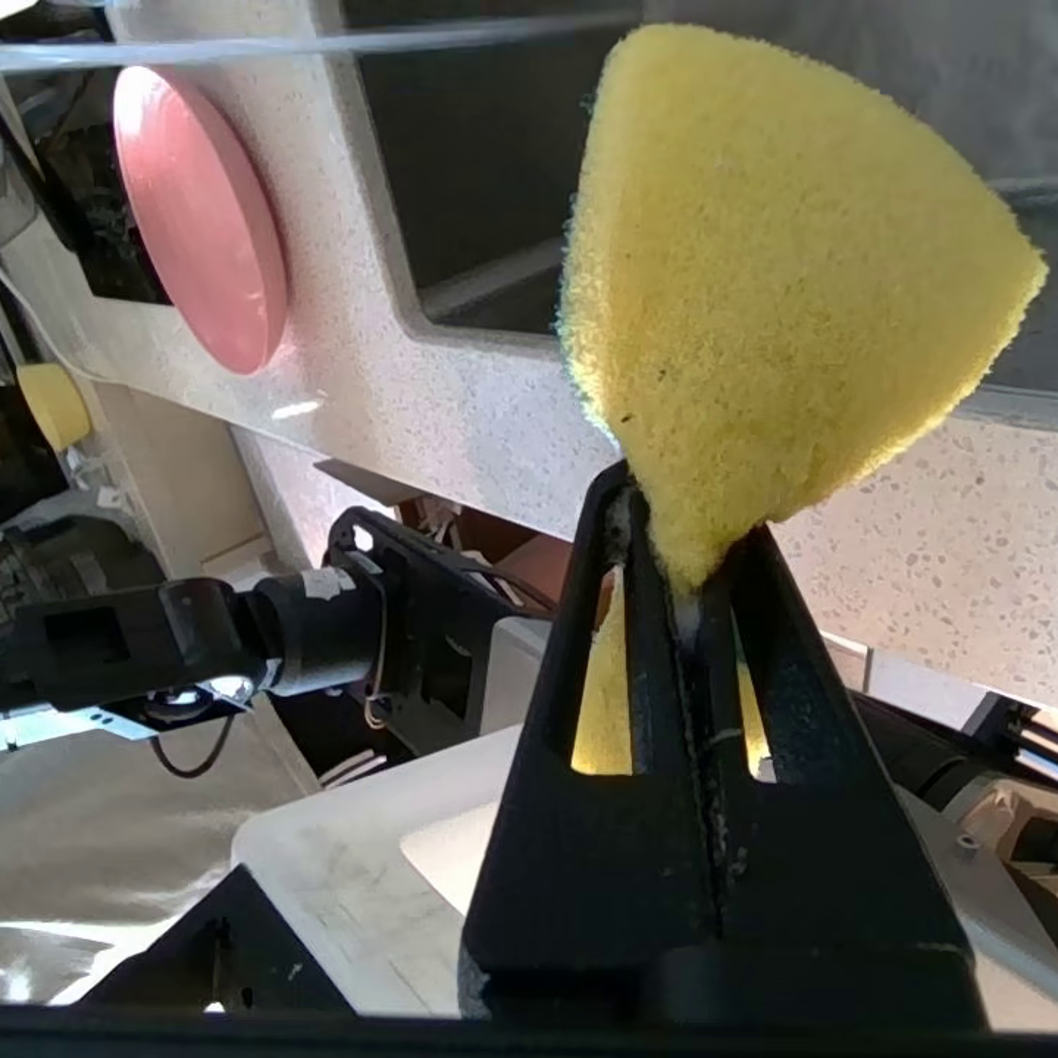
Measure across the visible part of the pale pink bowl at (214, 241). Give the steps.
Real size: about 20.1 cm
Edge pixels: (139, 67), (267, 364)
Size in the image = sqrt((267 - 139)^2 + (364 - 67)^2) = 323 px
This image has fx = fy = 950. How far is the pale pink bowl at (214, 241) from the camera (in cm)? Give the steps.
Depth = focal length * real size / size in the image = 950 * 20.1 / 323 = 59.1 cm
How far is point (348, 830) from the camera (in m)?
0.39
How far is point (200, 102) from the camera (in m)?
0.58
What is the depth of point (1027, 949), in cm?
38.4
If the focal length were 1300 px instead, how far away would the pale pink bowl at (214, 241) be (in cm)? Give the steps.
Depth = focal length * real size / size in the image = 1300 * 20.1 / 323 = 80.9 cm
